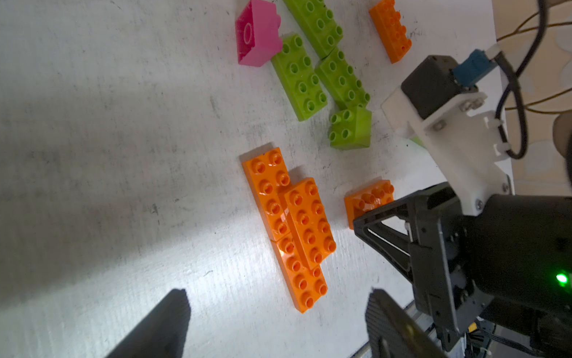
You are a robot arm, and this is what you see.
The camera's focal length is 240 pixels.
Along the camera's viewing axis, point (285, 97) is 20.5cm out.
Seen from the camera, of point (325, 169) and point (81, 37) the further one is point (325, 169).
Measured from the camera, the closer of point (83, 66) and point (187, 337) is point (83, 66).
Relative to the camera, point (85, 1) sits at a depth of 13.1cm.
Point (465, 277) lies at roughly 14.7cm from the camera.
